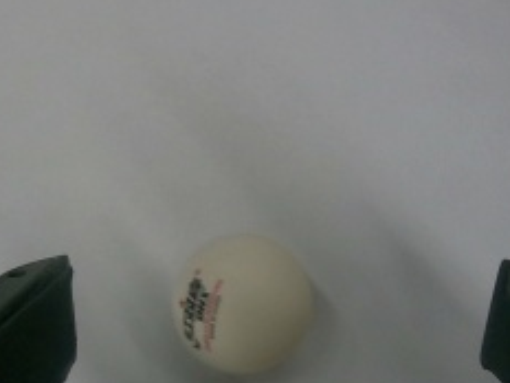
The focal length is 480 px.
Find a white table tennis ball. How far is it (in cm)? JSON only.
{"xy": [242, 293], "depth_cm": 12.3}
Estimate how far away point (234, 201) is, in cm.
17.5
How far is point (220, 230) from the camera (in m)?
0.171
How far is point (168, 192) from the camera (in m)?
0.174
